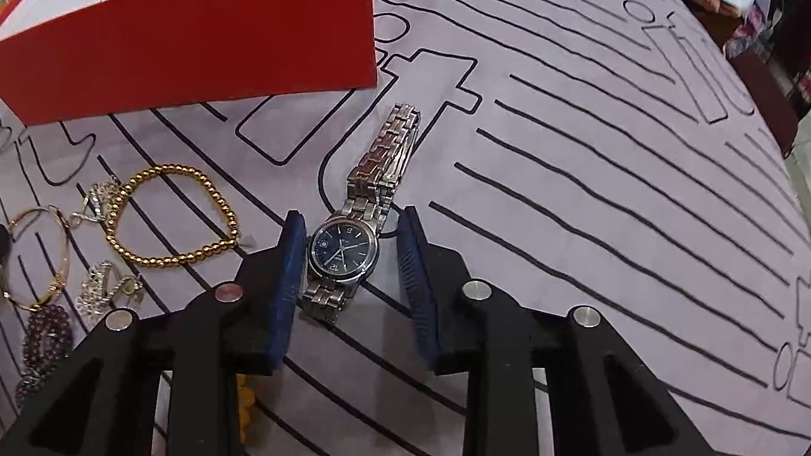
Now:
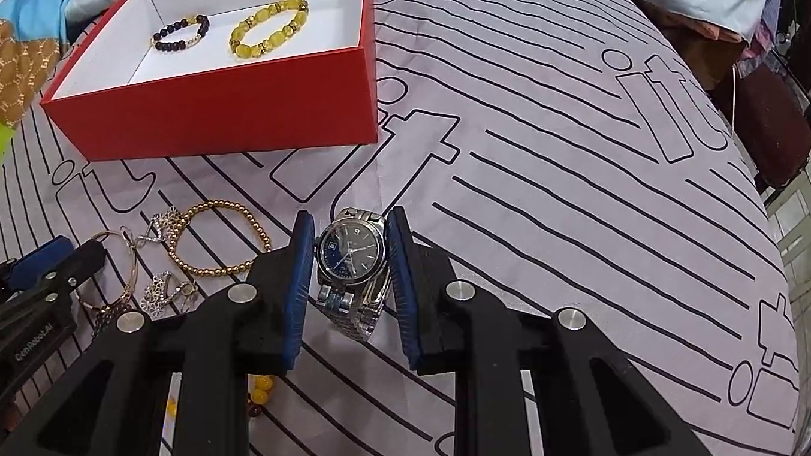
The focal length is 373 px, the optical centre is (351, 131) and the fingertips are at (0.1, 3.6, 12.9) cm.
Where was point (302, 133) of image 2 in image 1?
[279, 75]
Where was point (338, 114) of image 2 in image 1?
[328, 45]
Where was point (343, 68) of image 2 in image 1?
out of view
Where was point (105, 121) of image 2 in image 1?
[41, 72]
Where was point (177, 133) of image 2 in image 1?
[124, 83]
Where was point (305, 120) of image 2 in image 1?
[284, 55]
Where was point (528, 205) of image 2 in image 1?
[573, 165]
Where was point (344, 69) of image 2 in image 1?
out of view
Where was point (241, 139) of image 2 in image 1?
[203, 88]
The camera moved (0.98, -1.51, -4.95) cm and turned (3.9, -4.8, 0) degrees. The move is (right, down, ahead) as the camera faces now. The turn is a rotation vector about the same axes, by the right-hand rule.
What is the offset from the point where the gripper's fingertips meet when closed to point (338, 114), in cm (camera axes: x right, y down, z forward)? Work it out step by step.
Same point in image 1: (328, 45)
Lens distortion: small
Corrected for the turn = (328, 45) rotated by (-3.9, 4.8, 0) degrees = (359, 71)
Shift in y = 71 - 114 = -43 px
Pixels from centre = 71 - 131 = -60 px
Depth = (focal length × move down - pixels from centre × move ahead) / shift = (373 × (-1.51) - (-60) × (-4.95)) / (-43) = (-563.23 - 297) / (-43) = -860.23 / (-43) = 20.0 cm
Right of the camera = (x - centre x) × depth / focal length = (338 - 351) × 20.0 / 373 = -0.7 cm
Down from the camera = (y - centre y) × depth / focal length = (114 - 131) × 20.0 / 373 = -0.9 cm
From the fingertips = (right, down, depth) - fingertips = (-0.7, -0.9, 20.0) - (0.1, 3.6, 12.9) = (-0.8, -4.5, 7.1) cm
If I closed now, would that point be between the fingertips? no
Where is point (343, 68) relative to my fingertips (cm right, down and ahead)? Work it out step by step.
Same point in image 1: out of view, so can't triangulate
Estimated depth ≈ 17.0 cm
Right of the camera = (x - centre x) × depth / focal length = (343 - 351) × 17.0 / 373 = -0.4 cm
Down from the camera = (y - centre y) × depth / focal length = (68 - 131) × 17.0 / 373 = -2.9 cm
From the fingertips = (right, down, depth) - fingertips = (-0.4, -2.9, 17.0) - (0.1, 3.6, 12.9) = (-0.5, -6.5, 4.1) cm
If I closed now, would that point be between the fingertips? no
